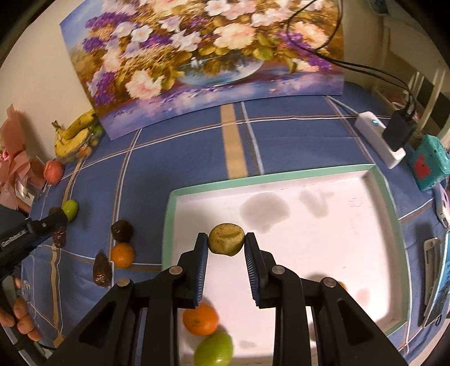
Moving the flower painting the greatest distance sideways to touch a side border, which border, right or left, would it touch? right
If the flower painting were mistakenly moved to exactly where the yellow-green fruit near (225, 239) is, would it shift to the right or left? right
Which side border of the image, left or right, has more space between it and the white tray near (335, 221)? left
